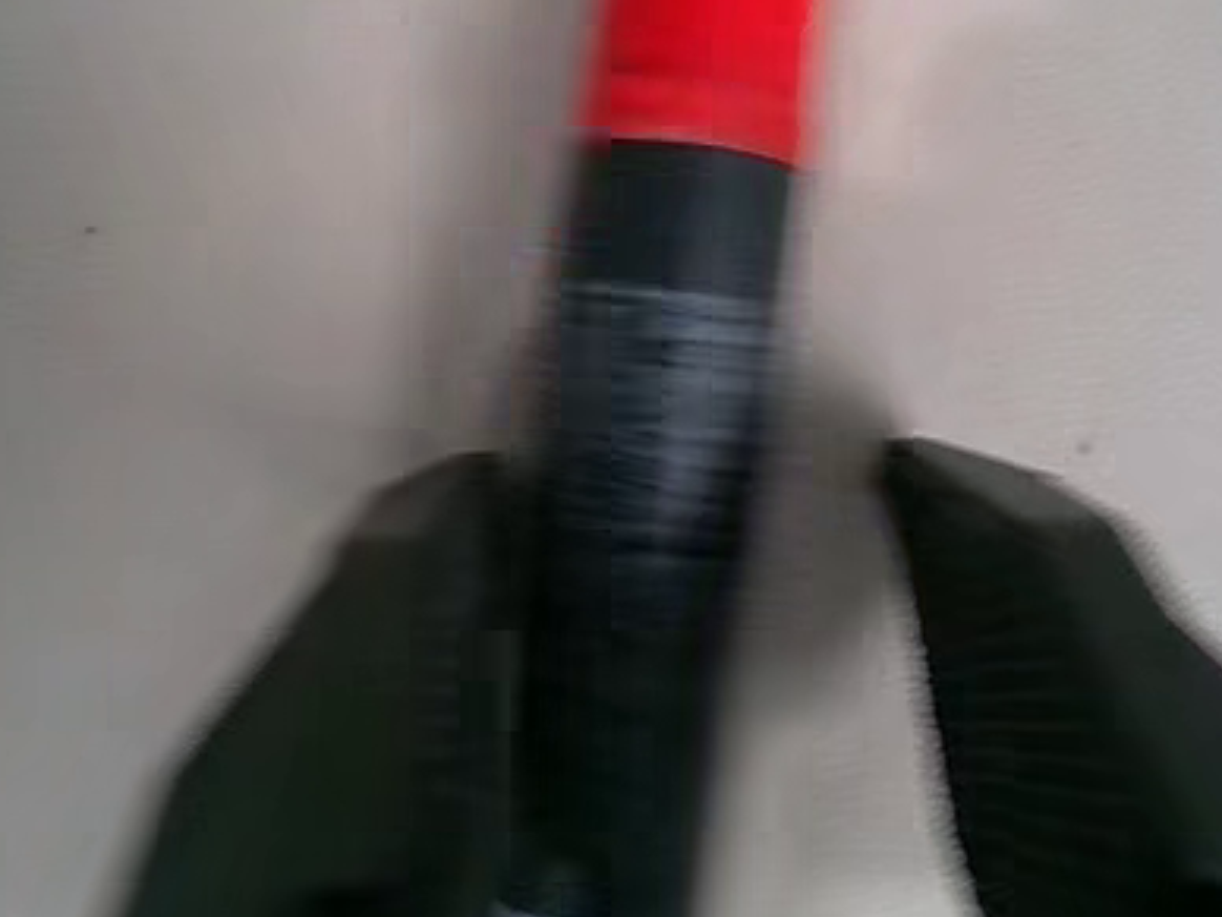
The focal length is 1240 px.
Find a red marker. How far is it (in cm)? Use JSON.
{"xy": [644, 471], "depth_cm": 8.7}
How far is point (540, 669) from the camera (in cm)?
8.9
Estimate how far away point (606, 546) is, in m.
0.087
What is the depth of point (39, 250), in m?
0.105
